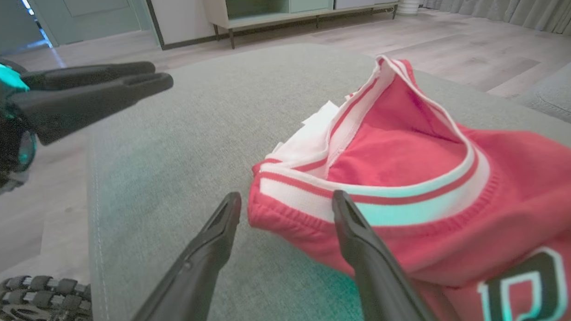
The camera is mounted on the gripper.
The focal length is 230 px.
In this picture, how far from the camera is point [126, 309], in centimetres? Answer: That's 12.0 centimetres.
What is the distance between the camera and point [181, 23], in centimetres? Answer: Point [181, 23] sits about 183.5 centimetres away.
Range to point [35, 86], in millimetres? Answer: Roughly 149 millimetres from the viewpoint.
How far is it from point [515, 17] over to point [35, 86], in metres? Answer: Around 3.825 metres, point to point.
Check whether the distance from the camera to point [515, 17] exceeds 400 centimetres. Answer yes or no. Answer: no
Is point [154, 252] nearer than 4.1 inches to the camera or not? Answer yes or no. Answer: no
